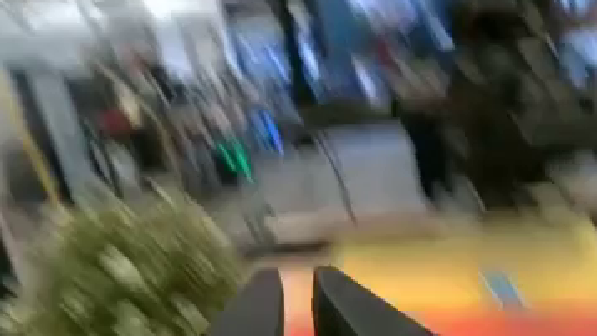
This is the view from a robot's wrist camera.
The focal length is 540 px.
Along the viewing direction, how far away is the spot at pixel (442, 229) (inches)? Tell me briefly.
Roughly 27.2 in from the viewpoint.
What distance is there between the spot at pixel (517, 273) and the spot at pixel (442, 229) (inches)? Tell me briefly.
Looks like 5.0 in.
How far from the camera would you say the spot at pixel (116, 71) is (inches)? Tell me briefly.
It's roughly 174.4 in from the lens.
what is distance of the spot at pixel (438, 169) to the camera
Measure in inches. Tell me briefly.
The spot at pixel (438, 169) sits about 46.6 in away.
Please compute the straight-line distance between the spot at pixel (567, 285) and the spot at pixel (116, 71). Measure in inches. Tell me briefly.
Approximately 172.6 in.
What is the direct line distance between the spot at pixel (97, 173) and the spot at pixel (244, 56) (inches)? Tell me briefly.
Around 62.7 in.
